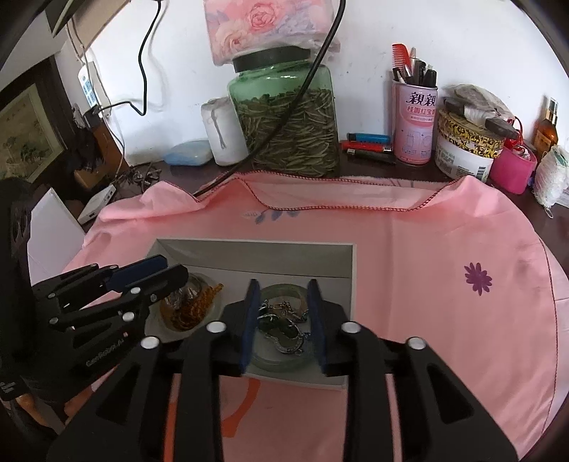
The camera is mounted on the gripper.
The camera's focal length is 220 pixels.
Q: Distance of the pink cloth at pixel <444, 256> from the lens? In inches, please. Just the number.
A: 6.4
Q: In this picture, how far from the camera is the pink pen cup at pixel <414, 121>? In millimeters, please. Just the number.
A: 217
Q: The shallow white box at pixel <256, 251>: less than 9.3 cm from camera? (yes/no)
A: No
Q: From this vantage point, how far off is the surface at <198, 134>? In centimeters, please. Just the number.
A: 41.3
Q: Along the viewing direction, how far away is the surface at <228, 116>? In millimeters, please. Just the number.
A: 306
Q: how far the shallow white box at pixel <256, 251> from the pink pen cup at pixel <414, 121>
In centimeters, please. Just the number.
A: 25.1
